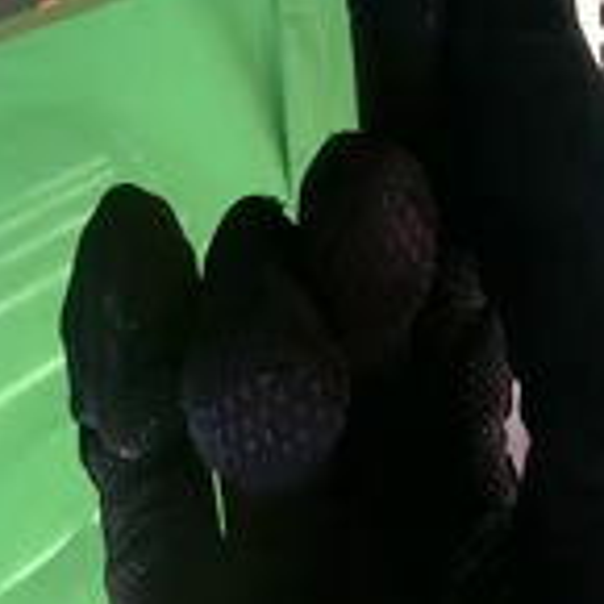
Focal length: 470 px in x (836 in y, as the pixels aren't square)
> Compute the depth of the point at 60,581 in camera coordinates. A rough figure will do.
125 centimetres
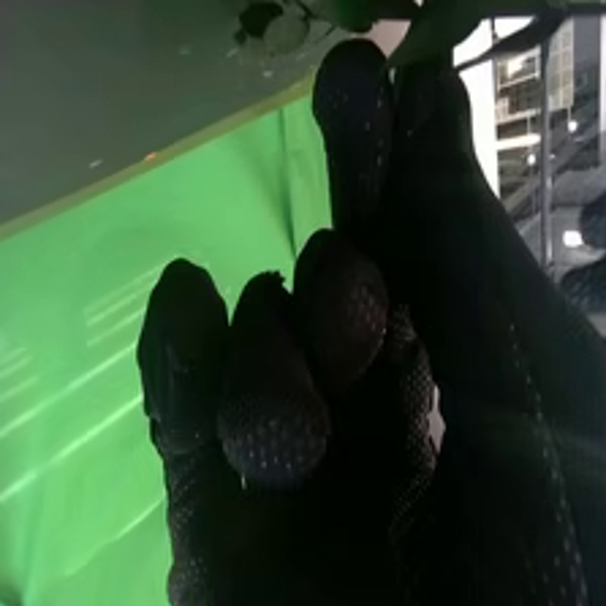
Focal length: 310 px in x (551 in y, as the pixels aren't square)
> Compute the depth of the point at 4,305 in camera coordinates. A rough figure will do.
95 centimetres
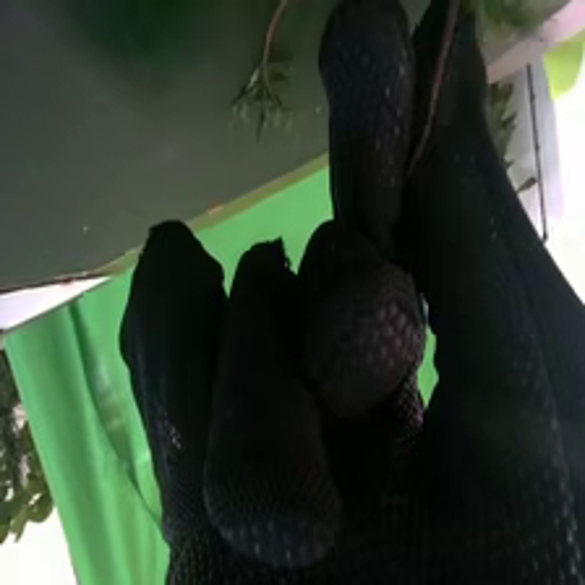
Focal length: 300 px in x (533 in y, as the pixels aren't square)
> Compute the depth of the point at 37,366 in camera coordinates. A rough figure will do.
116 centimetres
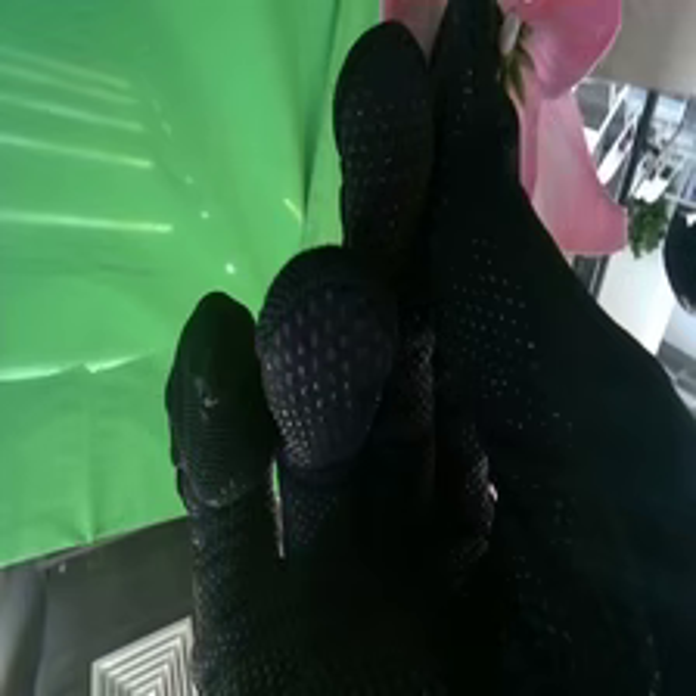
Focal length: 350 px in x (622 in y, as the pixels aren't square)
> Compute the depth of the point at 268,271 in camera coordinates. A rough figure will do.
123 centimetres
